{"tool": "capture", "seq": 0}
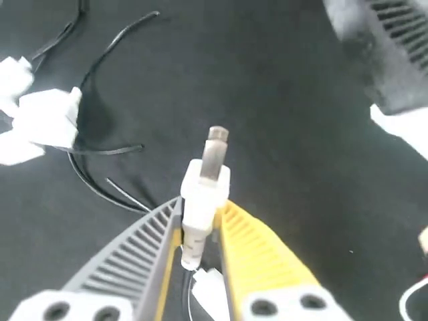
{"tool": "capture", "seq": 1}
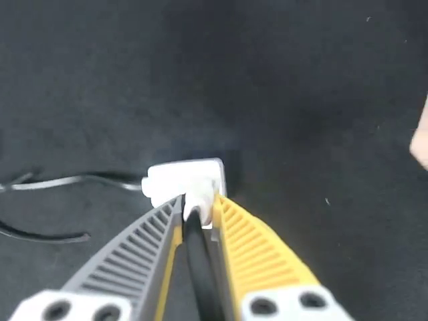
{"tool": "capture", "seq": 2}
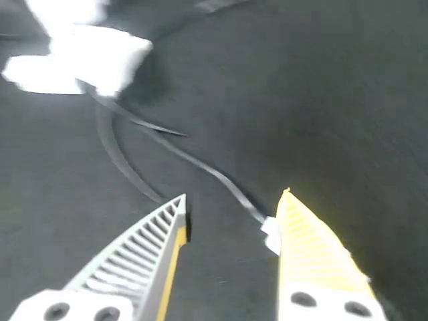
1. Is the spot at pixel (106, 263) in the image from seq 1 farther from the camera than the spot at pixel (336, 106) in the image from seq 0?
no
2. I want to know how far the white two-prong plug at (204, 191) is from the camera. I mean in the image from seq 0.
around 121 mm
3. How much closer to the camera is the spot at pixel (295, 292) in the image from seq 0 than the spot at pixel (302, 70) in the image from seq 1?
125 mm
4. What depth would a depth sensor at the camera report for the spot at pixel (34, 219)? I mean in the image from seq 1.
around 256 mm
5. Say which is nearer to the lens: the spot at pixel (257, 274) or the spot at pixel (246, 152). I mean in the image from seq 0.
the spot at pixel (257, 274)
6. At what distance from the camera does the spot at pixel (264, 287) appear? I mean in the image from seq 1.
around 81 mm
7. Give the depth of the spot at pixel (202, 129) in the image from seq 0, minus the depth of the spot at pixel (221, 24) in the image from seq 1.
90 mm
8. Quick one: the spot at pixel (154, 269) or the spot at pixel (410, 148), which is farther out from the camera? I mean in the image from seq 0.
the spot at pixel (410, 148)
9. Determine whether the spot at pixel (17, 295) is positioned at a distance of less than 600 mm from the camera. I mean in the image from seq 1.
yes
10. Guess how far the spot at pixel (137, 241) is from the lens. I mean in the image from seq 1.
around 99 mm
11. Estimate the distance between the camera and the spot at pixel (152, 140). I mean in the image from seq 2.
around 266 mm
